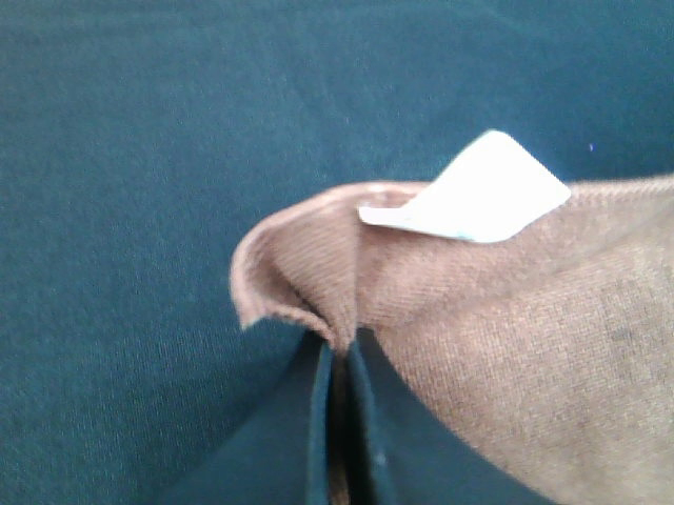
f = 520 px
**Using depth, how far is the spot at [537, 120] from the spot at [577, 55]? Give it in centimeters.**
8.2 cm.

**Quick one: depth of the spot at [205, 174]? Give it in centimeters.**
30.5 cm.

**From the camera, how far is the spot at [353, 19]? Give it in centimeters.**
39.8 cm.

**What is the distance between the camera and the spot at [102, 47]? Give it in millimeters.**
364 mm.

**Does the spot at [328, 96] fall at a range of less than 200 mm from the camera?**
No.

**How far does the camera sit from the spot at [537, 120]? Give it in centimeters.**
34.2 cm.

